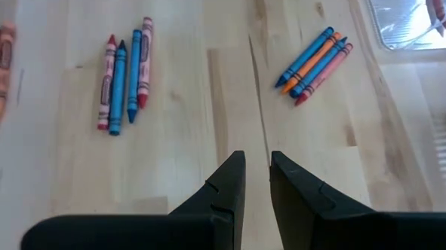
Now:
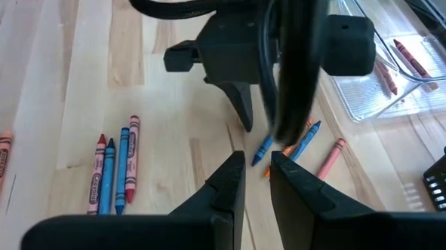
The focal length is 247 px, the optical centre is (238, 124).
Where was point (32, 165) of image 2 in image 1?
[39, 61]
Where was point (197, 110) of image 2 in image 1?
[217, 19]
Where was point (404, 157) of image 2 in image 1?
[439, 92]
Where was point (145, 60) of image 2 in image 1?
out of view
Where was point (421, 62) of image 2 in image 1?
out of view
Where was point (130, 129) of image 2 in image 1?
[143, 32]
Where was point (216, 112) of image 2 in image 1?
[239, 23]
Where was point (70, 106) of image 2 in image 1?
[76, 2]
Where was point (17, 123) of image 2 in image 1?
[19, 14]
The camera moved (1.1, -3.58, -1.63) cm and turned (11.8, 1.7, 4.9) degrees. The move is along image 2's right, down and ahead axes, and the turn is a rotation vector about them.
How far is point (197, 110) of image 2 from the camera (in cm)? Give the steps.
Same point in image 1: (217, 19)
Lens distortion: small
Without the rotation = (217, 19) rotated by (-11.8, -1.7, -4.9) degrees = (205, 77)
Disparity in y = 77 - 110 = -33 px
Pixels from centre = 77 - 124 = -47 px
Depth = (focal length * move down - pixels from centre * move ahead) / disparity = (247 * (-3.58) - (-47) * (-1.63)) / (-33) = (-884.26 - 76.61) / (-33) = -960.87 / (-33) = 29.1 cm
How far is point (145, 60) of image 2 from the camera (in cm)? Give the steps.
Same point in image 1: out of view, so can't triangulate
Estimated depth: about 31.4 cm
